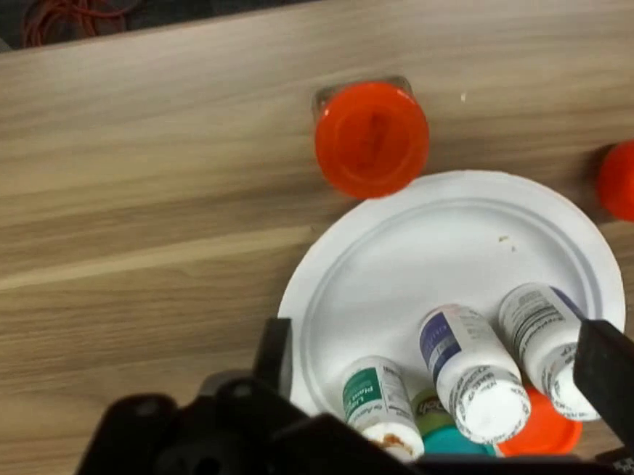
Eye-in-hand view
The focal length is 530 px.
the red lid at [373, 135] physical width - 42 millimeters.
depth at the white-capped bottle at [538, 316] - 304 millimeters.
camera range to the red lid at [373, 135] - 199 millimeters.
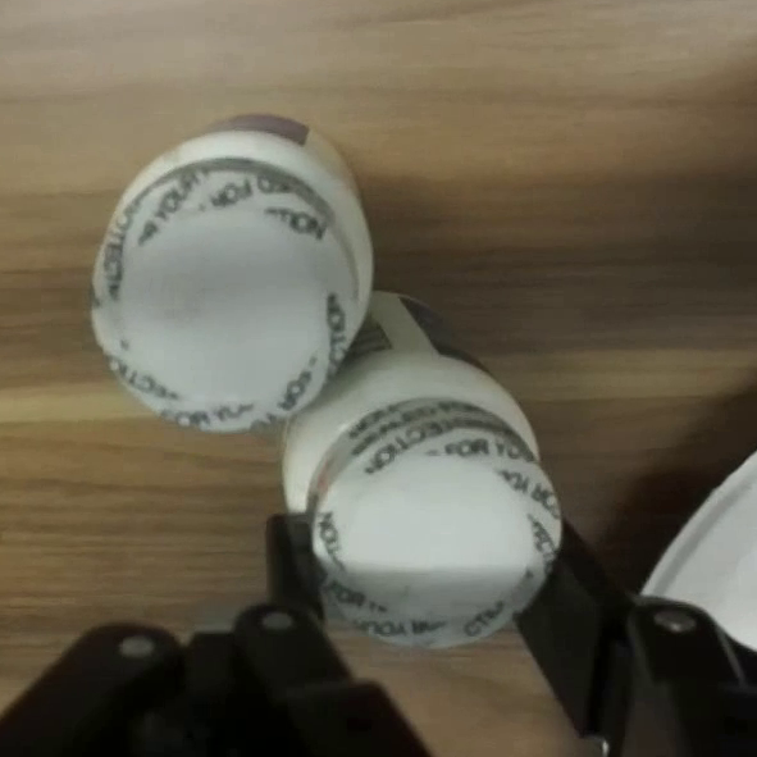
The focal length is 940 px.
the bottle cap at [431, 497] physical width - 38 millimeters.
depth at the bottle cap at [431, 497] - 145 millimeters.
